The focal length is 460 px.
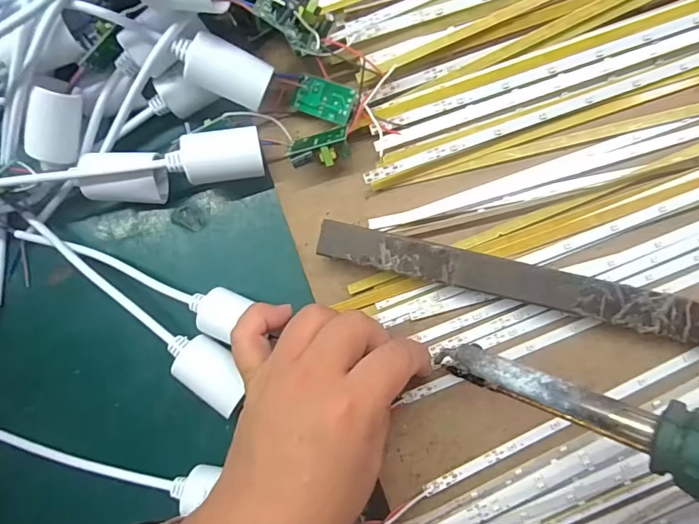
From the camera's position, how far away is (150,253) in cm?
29.1

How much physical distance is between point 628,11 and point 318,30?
0.531 feet

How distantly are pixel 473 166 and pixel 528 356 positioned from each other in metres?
0.109

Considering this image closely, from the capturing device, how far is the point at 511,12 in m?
0.238

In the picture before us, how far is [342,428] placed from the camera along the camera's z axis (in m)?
0.190

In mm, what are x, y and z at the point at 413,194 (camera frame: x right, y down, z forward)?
(37, -39, 262)

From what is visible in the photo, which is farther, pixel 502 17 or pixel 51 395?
pixel 51 395

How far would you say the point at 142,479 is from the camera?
265 mm

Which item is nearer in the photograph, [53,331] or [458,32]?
[458,32]

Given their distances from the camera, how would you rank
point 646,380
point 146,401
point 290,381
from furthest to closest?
point 146,401
point 646,380
point 290,381

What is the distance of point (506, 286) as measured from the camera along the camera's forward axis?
23.2 cm

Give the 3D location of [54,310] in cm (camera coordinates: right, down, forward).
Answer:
(-19.1, 3.2, 30.1)

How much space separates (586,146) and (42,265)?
340mm

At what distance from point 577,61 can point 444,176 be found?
92mm

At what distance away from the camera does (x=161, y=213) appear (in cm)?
29.0

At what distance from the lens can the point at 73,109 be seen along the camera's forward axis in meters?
0.266

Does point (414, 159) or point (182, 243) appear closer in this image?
point (414, 159)

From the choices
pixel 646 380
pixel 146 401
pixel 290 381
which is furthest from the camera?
pixel 146 401

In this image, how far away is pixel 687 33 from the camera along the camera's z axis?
23.5 cm

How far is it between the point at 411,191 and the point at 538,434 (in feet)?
0.486

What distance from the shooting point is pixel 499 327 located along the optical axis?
24.7 cm

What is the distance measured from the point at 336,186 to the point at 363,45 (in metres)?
0.078

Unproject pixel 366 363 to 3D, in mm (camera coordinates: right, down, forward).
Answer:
(8, 47, 209)
